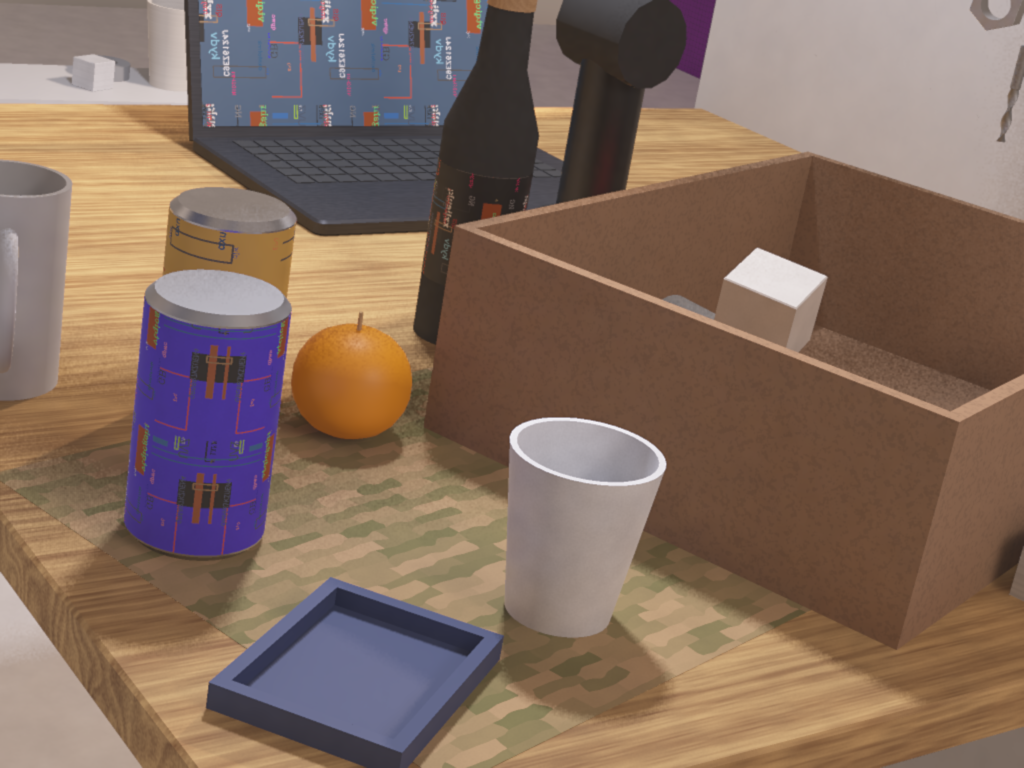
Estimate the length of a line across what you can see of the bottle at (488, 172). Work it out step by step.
Physical size ≈ 5.9 cm
Endpoints: (437, 165), (531, 179)
Size in the image = √((531 − 437)² + (179 − 165)²) = 95 px
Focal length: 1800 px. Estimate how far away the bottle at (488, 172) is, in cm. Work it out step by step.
Depth = focal length × physical size / size in the image = 1800 × 5.9 / 95 = 111.8 cm
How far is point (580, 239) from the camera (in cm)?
106.5
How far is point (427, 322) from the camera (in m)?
1.14
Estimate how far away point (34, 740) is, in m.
1.92
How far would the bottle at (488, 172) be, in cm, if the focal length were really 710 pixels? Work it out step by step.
Depth = focal length × physical size / size in the image = 710 × 5.9 / 95 = 44.1 cm
